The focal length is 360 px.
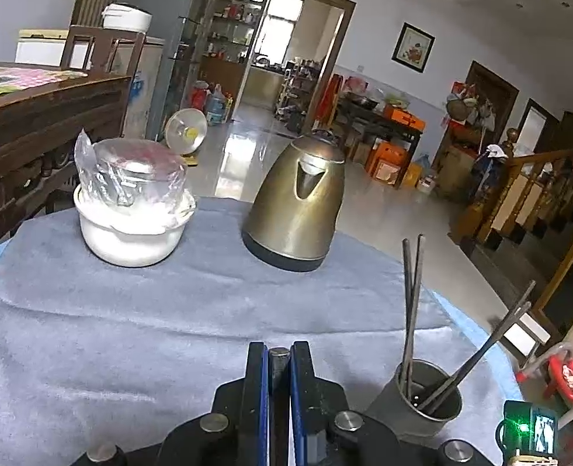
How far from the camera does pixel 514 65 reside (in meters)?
4.099

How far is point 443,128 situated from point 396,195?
5.498 ft

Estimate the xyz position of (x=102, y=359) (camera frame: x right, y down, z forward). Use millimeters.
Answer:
(-195, 132, 327)

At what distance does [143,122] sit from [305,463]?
271.8cm

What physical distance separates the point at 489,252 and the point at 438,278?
2.871ft

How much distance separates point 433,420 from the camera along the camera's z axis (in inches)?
10.85

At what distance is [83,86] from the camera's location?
580 mm

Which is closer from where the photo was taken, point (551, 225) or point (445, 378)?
point (445, 378)

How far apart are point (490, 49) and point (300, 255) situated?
522.6 cm

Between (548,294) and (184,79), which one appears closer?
(548,294)

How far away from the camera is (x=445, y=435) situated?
0.371 m

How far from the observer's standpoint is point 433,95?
14.317 ft

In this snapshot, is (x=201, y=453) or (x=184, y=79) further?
(x=184, y=79)

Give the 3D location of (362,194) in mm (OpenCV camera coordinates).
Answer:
(722, -371, 3358)

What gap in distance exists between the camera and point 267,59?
4420 millimetres

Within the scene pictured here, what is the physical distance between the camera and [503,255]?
2699 mm

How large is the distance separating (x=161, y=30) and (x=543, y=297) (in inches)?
130.90

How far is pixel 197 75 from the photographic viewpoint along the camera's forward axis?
3635 millimetres

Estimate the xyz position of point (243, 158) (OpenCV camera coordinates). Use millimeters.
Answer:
(-380, -671, 3177)

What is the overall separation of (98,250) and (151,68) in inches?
83.51

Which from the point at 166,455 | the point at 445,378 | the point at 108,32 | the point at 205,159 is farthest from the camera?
the point at 205,159

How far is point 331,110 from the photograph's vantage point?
4284mm

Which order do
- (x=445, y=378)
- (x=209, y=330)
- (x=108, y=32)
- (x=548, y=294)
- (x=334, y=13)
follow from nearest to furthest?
(x=445, y=378)
(x=209, y=330)
(x=108, y=32)
(x=548, y=294)
(x=334, y=13)
